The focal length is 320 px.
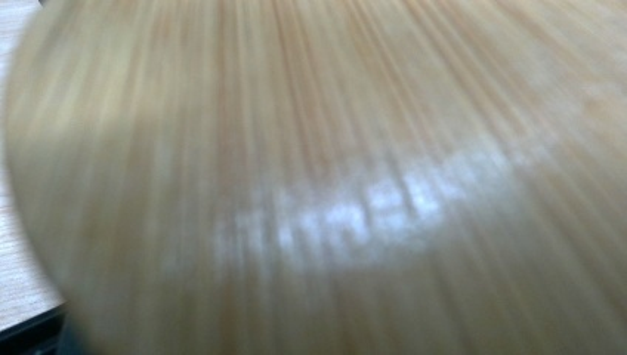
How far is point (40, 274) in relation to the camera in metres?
0.115

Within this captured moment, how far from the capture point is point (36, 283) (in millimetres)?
113
